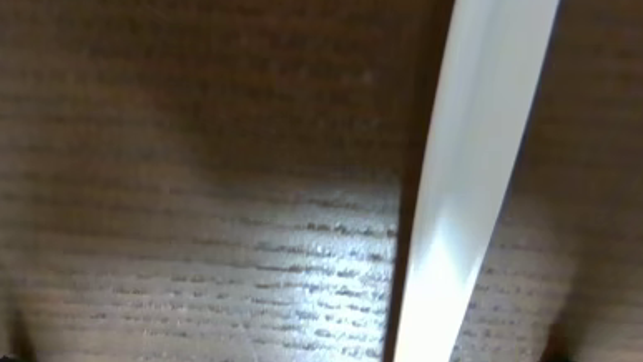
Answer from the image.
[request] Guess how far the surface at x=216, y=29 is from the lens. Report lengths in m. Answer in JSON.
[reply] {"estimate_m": 0.066}
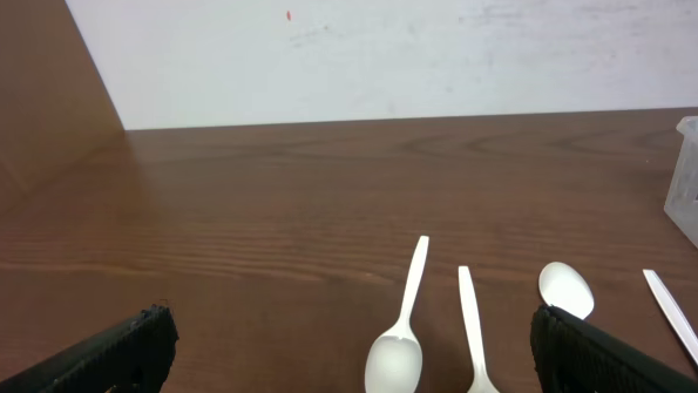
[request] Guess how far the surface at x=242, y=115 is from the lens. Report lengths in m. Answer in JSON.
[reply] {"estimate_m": 0.656}
